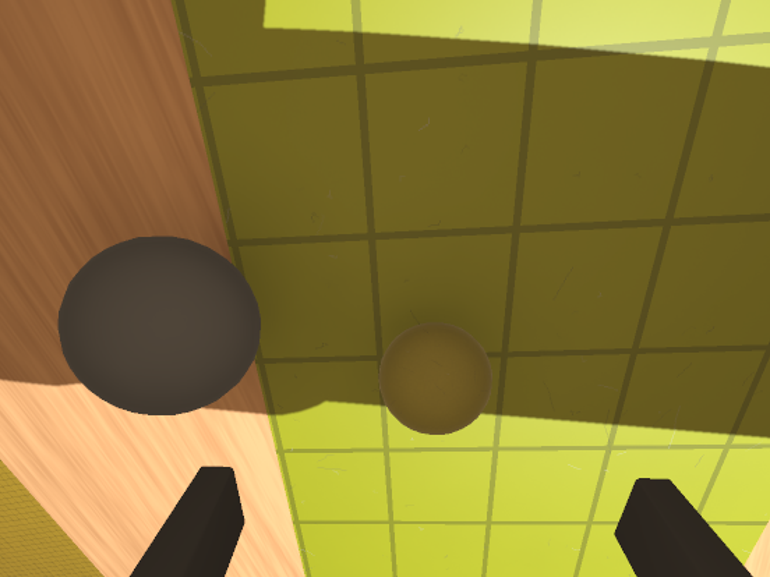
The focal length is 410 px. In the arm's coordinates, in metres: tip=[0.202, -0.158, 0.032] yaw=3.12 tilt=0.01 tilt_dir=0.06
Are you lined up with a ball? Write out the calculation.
Ball: pixel (435, 378)
Spot straight below the gripper: (422, 411)
Gap right in the picture ≈ 0.003 m
Gap up in the picture ≈ 0.011 m
Picture right, in the arm's axes = (cos(yaw), sin(yaw)) = (cos(3.12), sin(3.12)) = (-1.000, 0.022)
Picture up, in the arm's axes = (-sin(yaw), cos(yaw)) = (-0.022, -1.000)
Move = gap right × picture right + gap up × picture up = 0.003 × (-1.000, 0.022) + 0.011 × (-0.022, -1.000) = (-0.003, -0.011) m
New position = tip + move = (0.202, -0.158) + (-0.003, -0.011) = (0.199, -0.169) m
Length of the move = √((-0.003)² + (-0.011)²) = 0.011 m
Lined up (within 0.02 m)? 0.011 < 0.02, so yes
